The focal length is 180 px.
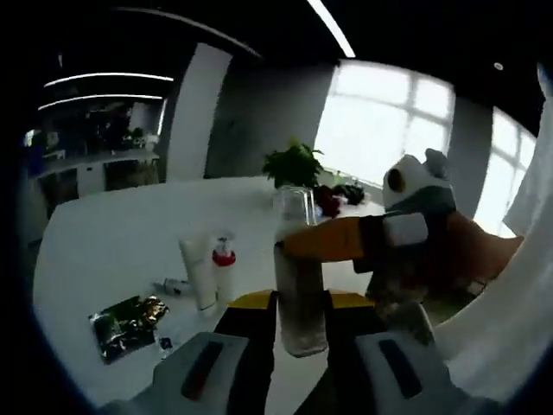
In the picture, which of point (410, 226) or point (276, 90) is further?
point (276, 90)

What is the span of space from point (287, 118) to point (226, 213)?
2198 millimetres

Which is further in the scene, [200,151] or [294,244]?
[200,151]

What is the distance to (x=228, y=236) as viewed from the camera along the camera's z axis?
295mm

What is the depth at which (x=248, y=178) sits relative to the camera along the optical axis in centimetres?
145.6

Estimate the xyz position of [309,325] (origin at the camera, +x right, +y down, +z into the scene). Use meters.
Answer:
(0.010, 0.072, 0.101)

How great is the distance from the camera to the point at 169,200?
72.8 cm

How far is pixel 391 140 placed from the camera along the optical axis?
1.88 m

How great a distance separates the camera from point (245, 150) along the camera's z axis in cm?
286.5

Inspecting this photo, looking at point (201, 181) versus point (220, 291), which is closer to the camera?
point (220, 291)

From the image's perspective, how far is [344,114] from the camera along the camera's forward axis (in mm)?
2097

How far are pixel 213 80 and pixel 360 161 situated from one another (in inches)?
96.13

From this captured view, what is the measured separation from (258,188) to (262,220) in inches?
21.24

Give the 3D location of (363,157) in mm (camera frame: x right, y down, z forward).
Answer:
(862, -693, 2112)

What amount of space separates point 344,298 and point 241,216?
714 millimetres

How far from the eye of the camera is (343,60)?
73.55 inches

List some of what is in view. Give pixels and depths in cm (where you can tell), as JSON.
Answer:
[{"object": "white tube", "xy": [200, 273], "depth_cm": 24.9}, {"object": "clear cap", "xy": [295, 210]}, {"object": "red-collared bottle", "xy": [224, 268], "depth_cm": 28.4}, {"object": "crumpled foil packet", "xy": [130, 314]}, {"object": "potted plant", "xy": [294, 164], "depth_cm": 98.8}]

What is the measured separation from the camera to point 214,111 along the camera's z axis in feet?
7.65
